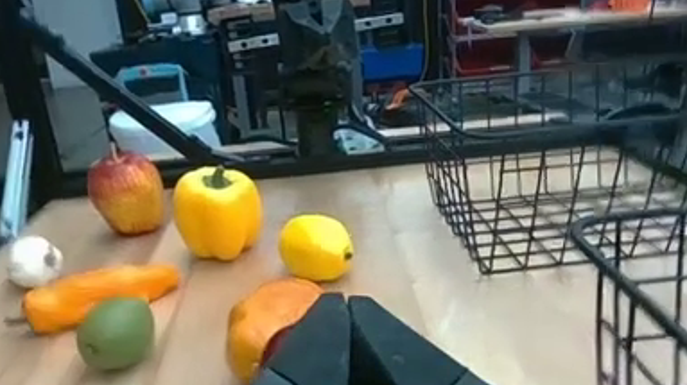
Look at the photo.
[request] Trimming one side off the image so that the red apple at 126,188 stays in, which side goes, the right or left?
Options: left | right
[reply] right
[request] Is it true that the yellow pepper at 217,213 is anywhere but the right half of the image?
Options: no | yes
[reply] yes
